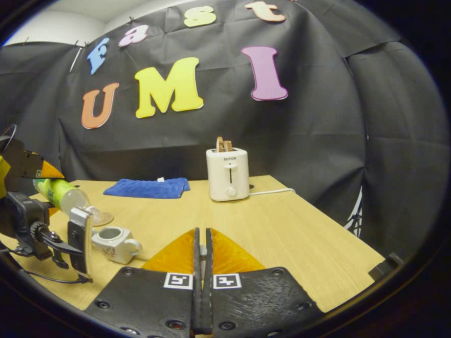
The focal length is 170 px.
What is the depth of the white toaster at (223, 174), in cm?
52.7
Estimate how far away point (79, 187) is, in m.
0.769
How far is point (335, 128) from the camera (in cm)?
54.1
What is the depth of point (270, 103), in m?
0.620
